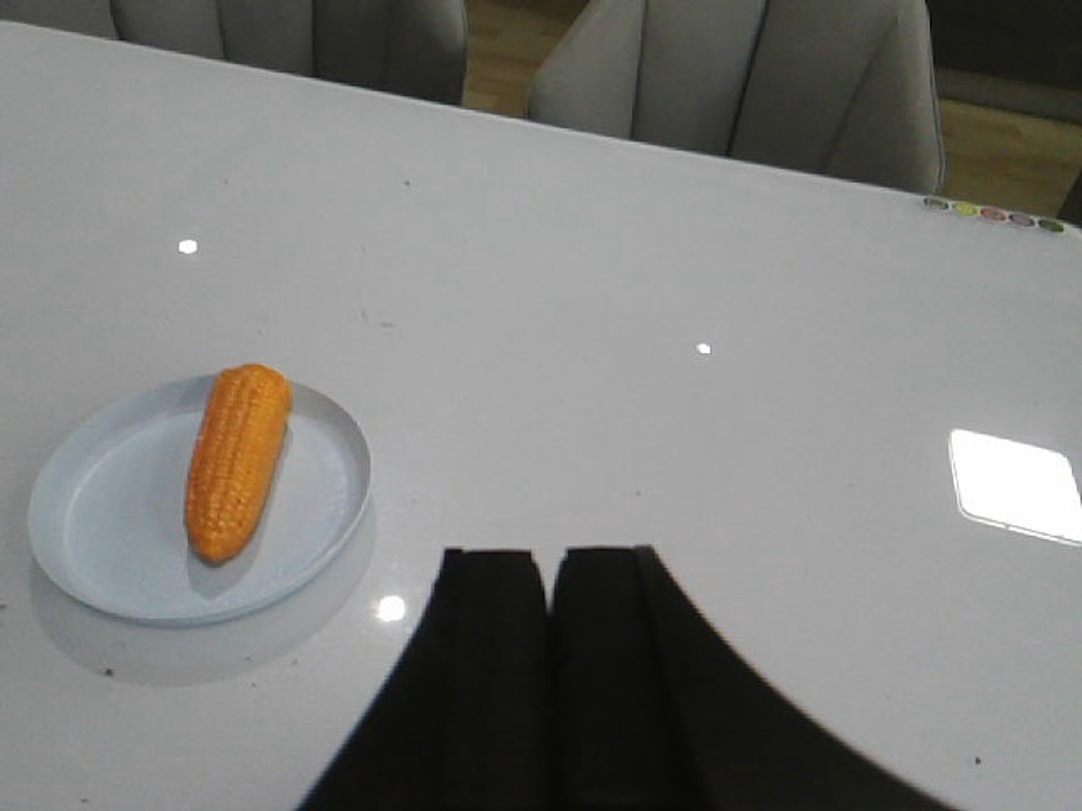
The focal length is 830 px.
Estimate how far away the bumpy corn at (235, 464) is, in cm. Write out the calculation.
Actual span: about 4.4 cm
Opposite edges: (194, 453), (272, 474)
Apparent span = sqrt((272 - 194)^2 + (474 - 453)^2) = 81 px
Depth = focal length * actual span / apparent span = 830 * 4.4 / 81 = 45.1 cm
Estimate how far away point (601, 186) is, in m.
0.830
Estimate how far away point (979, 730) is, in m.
0.428
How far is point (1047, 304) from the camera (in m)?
0.737
